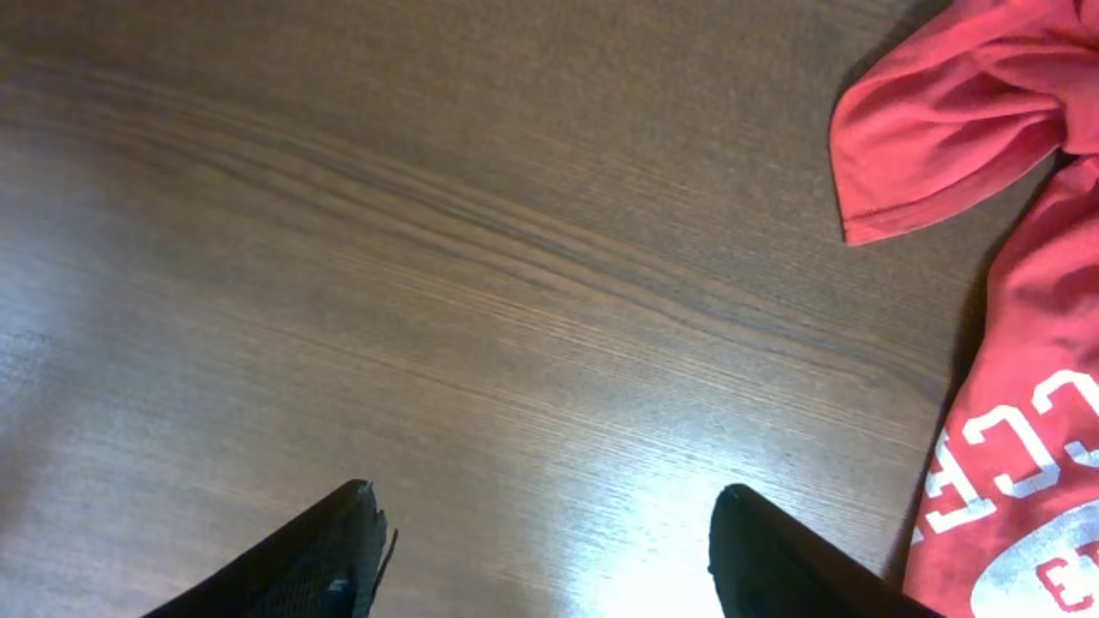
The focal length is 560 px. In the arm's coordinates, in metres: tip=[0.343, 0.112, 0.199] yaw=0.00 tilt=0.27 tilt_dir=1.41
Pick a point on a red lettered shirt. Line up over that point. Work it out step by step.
Red lettered shirt: pixel (979, 96)
Going straight down, the gripper lands at: (529, 308)
Offset right in the image ≈ 0.223 m
Offset up in the image ≈ 0.111 m
Image right, in the arm's axes = (cos(yaw), sin(yaw)) = (cos(0.00), sin(0.00)) = (1.000, 0.000)
Image up, in the arm's axes = (-sin(yaw), cos(yaw)) = (0.000, 1.000)
Move = offset right × image right + offset up × image up = 0.223 × (1.000, 0.000) + 0.111 × (0.000, 1.000) = (0.223, 0.111) m
Goal = tip + move = (0.343, 0.112) + (0.223, 0.111) = (0.566, 0.223) m
Length of the move = √(0.223² + 0.111²) = 0.249 m
Lined up before the move (within 0.02 m)? 0.249 ≥ 0.02, so no
